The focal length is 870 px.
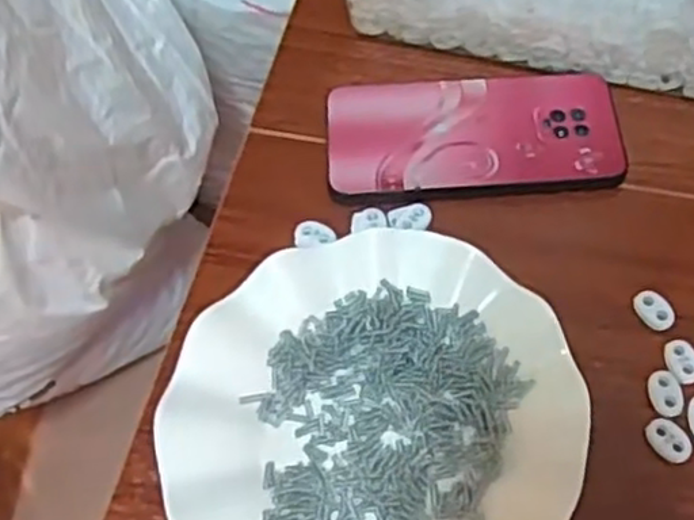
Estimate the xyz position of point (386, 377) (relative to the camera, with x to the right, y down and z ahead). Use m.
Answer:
(0.021, 0.056, 0.416)

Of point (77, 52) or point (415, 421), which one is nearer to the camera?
point (415, 421)

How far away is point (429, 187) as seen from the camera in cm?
46.5

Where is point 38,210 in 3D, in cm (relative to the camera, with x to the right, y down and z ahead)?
(-23.2, -3.9, 70.9)

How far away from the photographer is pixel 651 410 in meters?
0.40

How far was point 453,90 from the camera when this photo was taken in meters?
0.50

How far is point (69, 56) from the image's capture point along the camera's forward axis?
0.70m

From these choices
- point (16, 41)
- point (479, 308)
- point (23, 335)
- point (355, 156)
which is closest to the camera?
point (479, 308)

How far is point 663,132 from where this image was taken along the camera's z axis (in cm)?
49.1

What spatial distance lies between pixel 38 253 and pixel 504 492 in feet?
1.63

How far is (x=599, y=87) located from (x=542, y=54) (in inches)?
1.51

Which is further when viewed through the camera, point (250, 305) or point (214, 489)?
point (250, 305)

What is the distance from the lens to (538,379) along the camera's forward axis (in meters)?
0.40

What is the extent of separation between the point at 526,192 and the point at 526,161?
0.02m

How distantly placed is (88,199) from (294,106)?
303mm

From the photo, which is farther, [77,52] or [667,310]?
[77,52]

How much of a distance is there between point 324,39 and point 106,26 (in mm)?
268

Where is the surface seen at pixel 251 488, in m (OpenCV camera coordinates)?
(-0.040, 0.100, 0.393)

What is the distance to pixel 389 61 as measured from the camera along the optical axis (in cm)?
52.8

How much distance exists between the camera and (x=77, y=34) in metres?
0.70

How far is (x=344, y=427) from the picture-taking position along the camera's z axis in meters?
0.41

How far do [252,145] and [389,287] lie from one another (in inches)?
4.95

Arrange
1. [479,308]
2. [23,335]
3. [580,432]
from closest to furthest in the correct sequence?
[580,432]
[479,308]
[23,335]
